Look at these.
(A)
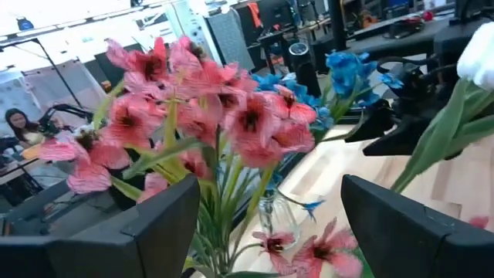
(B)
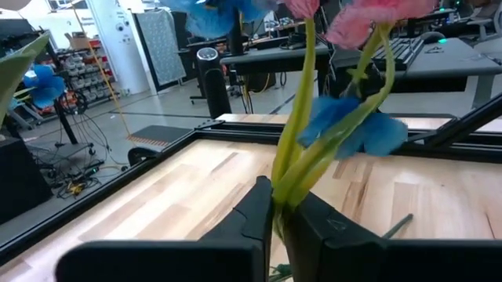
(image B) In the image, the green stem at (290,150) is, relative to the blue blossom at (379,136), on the left.
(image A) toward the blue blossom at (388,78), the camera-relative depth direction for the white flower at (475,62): farther
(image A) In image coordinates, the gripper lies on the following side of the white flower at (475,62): left.
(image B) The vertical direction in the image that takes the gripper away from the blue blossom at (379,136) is down.
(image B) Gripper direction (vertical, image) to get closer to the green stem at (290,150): up.
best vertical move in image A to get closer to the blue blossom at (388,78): up
